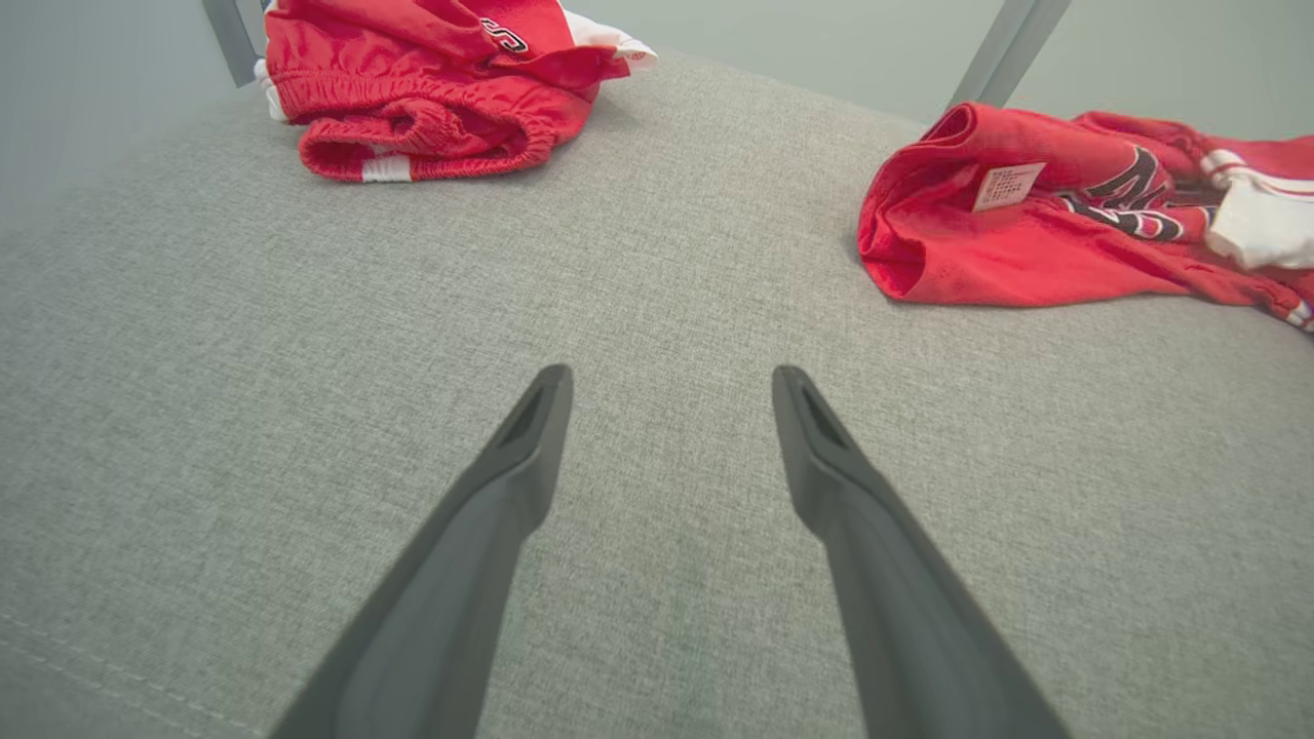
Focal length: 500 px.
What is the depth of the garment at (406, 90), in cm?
22.4
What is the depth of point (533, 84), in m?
0.23
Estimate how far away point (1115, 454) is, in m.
0.18
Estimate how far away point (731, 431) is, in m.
0.17
